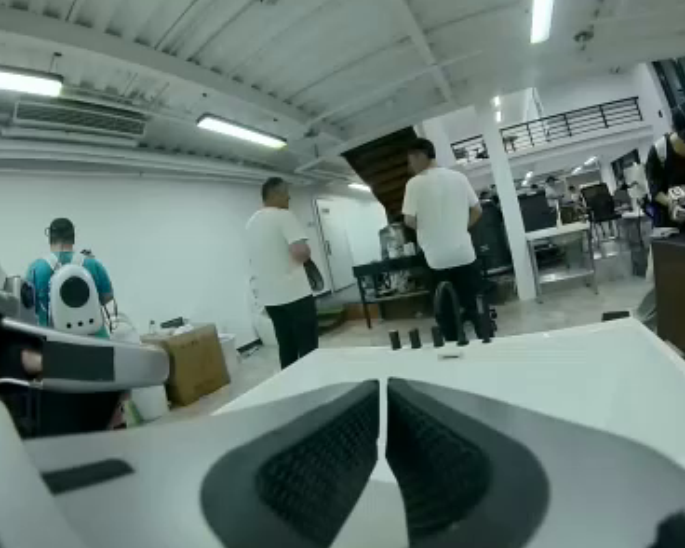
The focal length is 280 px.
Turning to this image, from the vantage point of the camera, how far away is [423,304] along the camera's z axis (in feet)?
12.636

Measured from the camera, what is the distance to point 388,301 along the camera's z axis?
4.087 metres

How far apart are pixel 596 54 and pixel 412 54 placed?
7.929ft

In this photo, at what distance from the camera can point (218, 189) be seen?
4104 millimetres

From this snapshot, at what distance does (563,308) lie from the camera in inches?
94.37

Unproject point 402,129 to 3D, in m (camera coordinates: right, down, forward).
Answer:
(0.923, -2.292, 4.026)

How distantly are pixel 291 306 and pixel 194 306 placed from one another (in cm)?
233.2

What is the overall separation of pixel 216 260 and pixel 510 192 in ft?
13.358

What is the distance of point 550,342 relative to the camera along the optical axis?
2.875ft

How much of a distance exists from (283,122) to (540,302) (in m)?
3.925

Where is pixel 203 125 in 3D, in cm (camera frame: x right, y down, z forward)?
(-141.7, -142.6, 247.2)

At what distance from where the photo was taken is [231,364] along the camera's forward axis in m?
3.271

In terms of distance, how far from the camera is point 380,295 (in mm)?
4076

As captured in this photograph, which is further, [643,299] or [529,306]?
[529,306]

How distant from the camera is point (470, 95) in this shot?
2.945 metres

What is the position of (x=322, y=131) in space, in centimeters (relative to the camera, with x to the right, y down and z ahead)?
(-30.2, -191.1, 352.0)

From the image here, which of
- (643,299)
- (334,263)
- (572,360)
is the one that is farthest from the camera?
(334,263)

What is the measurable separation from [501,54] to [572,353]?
3.349 m

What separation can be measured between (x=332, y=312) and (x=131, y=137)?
3.622 meters

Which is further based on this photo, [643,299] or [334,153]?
[334,153]

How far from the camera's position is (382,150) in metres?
4.442

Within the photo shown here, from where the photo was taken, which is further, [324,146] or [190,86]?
[324,146]

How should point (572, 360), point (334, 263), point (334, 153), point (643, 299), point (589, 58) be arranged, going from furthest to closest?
point (334, 263) → point (334, 153) → point (589, 58) → point (643, 299) → point (572, 360)
